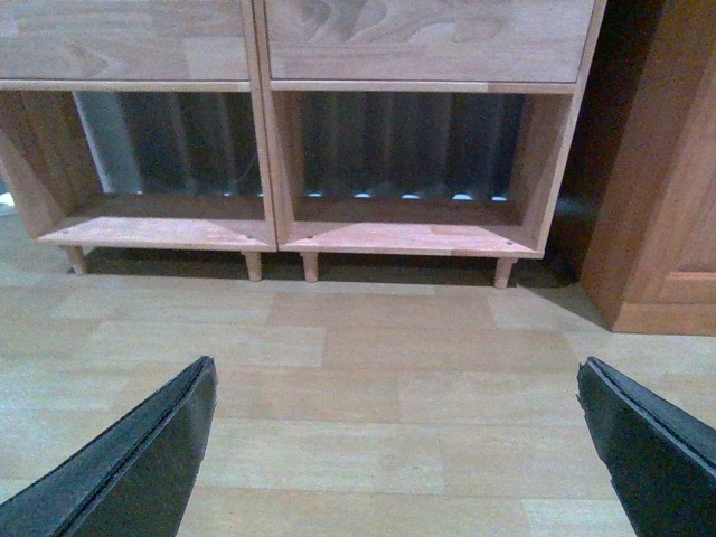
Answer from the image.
* **depth at pixel x=25, y=394:** 0.80 m
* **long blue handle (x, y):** Not visible
* **darker wooden cabinet pixel:** x=671, y=190
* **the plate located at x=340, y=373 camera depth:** No plate in this image
* **depth to pixel x=94, y=290:** 1.07 m
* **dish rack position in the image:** Not found
